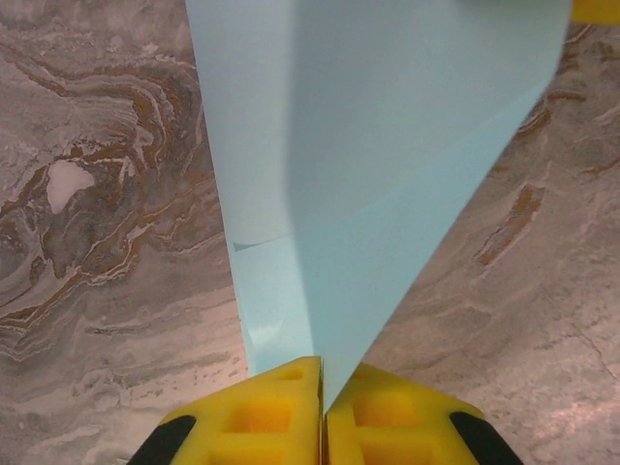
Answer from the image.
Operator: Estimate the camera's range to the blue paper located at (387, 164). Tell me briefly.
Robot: Somewhere near 10.5 centimeters.
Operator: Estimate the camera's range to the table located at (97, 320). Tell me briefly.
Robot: Somewhere near 13.1 centimeters.
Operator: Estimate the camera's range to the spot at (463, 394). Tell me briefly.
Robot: Somewhere near 9.9 centimeters.
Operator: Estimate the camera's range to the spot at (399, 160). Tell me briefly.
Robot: Somewhere near 10.5 centimeters.
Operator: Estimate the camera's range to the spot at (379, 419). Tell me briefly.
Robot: Somewhere near 7.2 centimeters.
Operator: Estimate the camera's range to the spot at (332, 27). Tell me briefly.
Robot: Somewhere near 11.0 centimeters.
